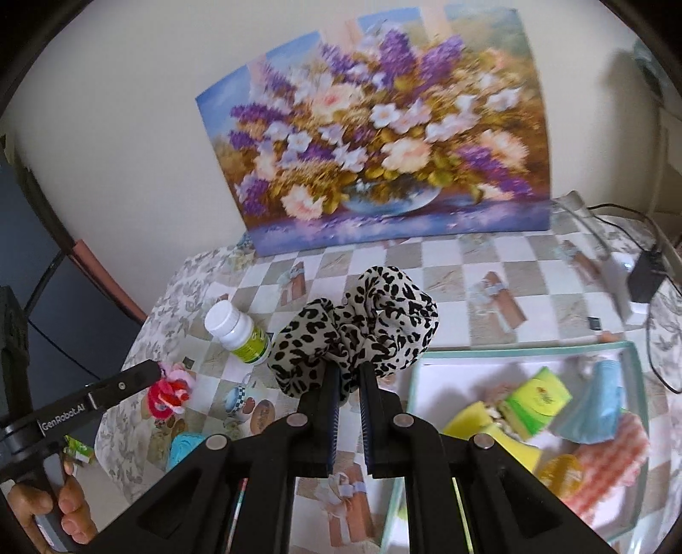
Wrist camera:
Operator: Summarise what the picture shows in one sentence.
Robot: A black gripper is positioned at a leopard-print scrunchie on a cloth-covered table, with a floral painting behind it and a tray of small items to the right.
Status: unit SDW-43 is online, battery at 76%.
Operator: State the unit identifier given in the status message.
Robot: SDW-43
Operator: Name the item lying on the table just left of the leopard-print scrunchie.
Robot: A white bottle with a green label
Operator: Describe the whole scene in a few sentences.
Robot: A black two-jawed gripper reaches over a table covered with a patterned, checked cloth, with a leopard-print scrunchie at its tips. A white bottle with a green label lies nearby, and a tray with a green rim holds several colourful items on the right. A large painting of flowers in a vase leans against the wall at the back, and a hand holds a black handle at the left edge.
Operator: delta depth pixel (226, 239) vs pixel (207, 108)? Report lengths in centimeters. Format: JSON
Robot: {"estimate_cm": 31.0}
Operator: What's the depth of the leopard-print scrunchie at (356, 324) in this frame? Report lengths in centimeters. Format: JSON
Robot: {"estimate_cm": 13.4}
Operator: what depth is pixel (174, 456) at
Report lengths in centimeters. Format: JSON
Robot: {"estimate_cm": 21.9}
